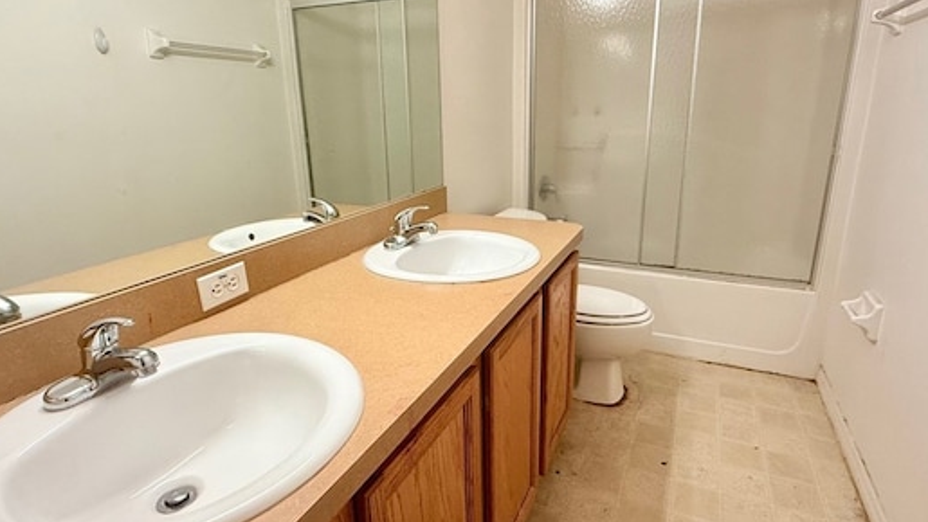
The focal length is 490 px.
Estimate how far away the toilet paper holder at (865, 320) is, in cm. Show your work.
Endpoints: (841, 301), (878, 340)
True size ≈ 18.1 cm
Size in pixels = √((878 - 841)² + (340 - 301)²) = 54 px
Depth = focal length × true size / size in pixels = 490 × 18.1 / 54 = 164.2 cm
